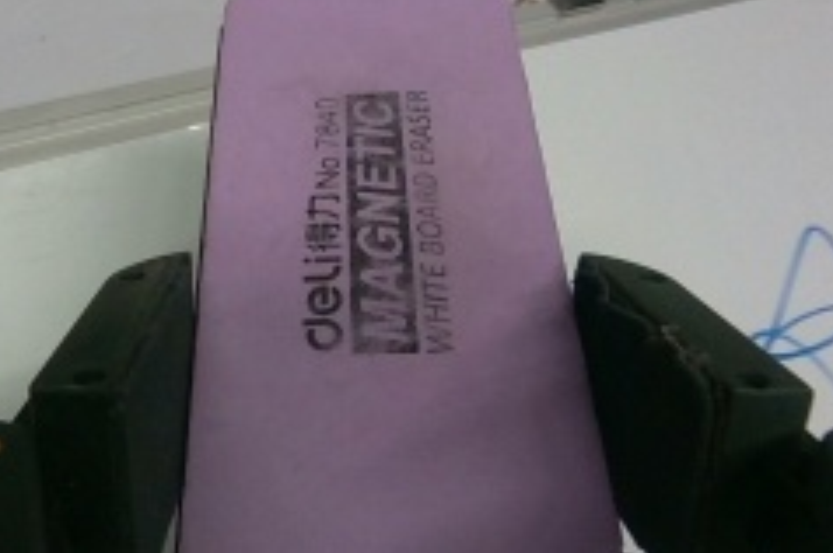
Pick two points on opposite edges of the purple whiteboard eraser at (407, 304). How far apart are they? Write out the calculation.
Real size: about 4.8 cm
Opposite edges: (201, 304), (568, 304)
Apparent size = 568 - 201 = 367 px
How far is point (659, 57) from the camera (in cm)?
23.8
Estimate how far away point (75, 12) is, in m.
0.223
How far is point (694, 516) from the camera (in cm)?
7.4
